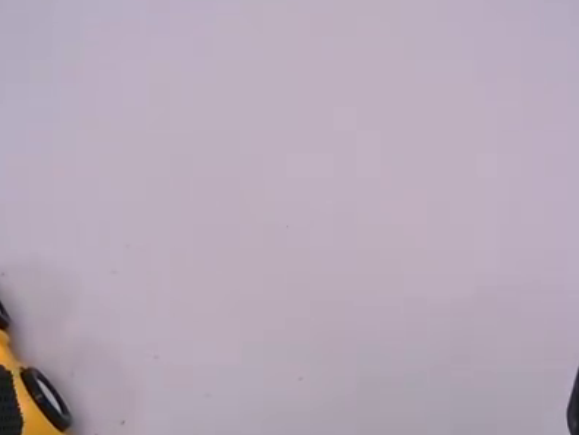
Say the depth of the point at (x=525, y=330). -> About 24.4 centimetres
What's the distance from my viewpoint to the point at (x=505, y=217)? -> About 26.7 centimetres
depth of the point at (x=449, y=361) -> About 23.7 centimetres
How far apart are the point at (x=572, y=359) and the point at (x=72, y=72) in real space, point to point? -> About 27.2 centimetres
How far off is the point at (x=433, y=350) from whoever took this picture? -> About 23.9 centimetres
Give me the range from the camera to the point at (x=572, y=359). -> About 23.9 centimetres
